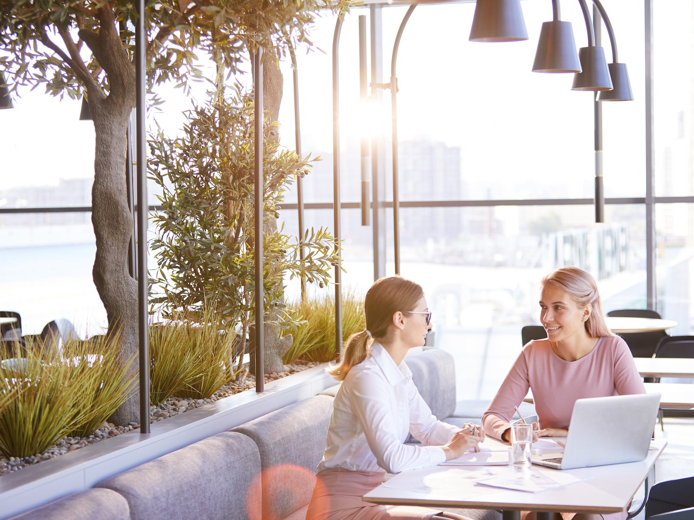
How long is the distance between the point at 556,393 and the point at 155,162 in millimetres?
2434

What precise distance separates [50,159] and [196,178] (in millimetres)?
5721

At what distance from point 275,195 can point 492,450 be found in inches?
93.7

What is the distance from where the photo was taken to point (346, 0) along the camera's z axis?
14.0ft

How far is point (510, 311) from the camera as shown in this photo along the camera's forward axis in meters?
8.71

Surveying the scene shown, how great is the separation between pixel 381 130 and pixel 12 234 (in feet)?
17.8

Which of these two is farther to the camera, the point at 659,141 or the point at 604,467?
the point at 659,141

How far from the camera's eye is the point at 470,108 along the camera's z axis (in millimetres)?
8534

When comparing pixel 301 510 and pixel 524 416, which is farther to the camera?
pixel 524 416

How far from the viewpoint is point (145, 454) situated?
291cm

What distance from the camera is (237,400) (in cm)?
370

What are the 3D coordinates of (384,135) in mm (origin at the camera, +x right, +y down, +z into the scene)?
(409, -1348, 8727)

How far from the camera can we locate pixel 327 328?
5383 mm

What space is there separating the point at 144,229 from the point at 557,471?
1709 mm

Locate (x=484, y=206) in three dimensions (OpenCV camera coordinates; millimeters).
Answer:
(1447, -561, 8472)

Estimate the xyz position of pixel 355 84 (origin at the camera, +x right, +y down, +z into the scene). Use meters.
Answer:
(0.10, -1.93, 8.85)

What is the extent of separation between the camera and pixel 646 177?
7.90 metres

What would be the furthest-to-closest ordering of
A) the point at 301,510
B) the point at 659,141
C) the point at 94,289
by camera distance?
the point at 94,289 > the point at 659,141 > the point at 301,510

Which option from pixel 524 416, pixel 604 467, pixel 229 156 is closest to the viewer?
pixel 604 467

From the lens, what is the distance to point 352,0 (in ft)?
14.4

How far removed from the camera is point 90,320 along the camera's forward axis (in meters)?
3.72

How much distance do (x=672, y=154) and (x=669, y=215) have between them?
23.4 inches

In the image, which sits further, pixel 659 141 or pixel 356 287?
pixel 659 141
